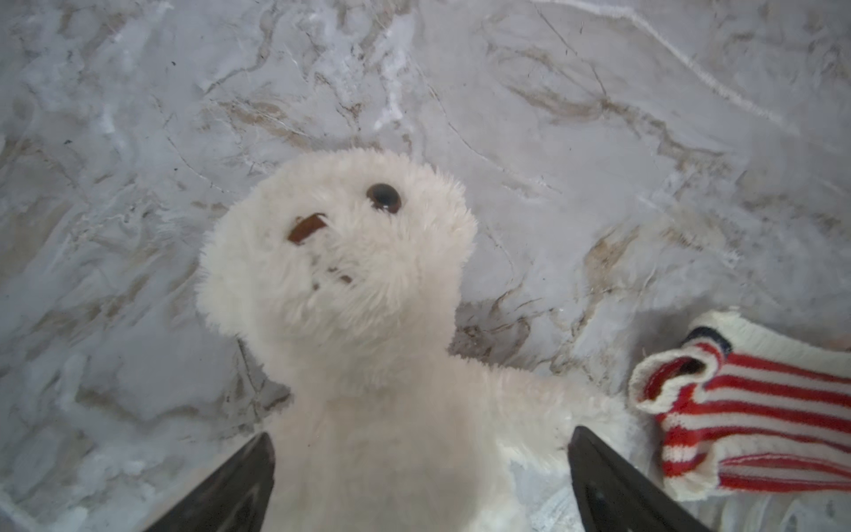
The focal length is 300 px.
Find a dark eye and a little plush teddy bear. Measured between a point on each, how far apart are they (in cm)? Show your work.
Dark eye: at (385, 198), depth ~ 12.9 cm
Little plush teddy bear: at (335, 257), depth ~ 11.6 cm
Difference in the image plane ~ 3.1 cm
Depth difference = 12.9 - 11.6 = 1.3 cm
Total distance = sqrt(difference in the image plane**2 + depth difference**2) = sqrt(3.1**2 + 1.3**2) = 3.4 cm
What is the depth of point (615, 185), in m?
0.23
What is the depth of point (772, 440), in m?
0.19
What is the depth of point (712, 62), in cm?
26.8
